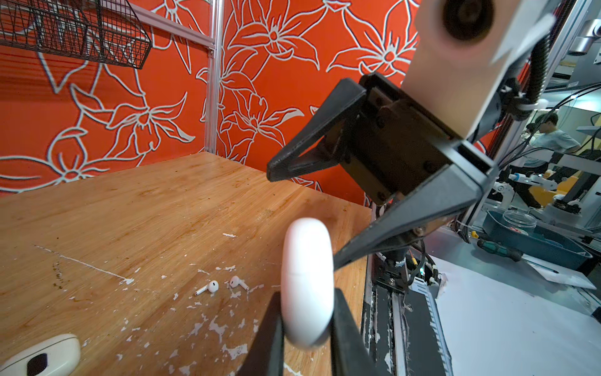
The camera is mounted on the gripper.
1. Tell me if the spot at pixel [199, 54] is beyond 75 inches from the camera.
Nope.
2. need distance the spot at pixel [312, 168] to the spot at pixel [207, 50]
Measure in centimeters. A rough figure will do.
88
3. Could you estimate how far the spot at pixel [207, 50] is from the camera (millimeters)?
808
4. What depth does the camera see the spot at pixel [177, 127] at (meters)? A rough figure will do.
0.78
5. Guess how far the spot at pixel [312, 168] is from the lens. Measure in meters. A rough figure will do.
0.16
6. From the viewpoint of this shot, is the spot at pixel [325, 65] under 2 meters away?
Yep.
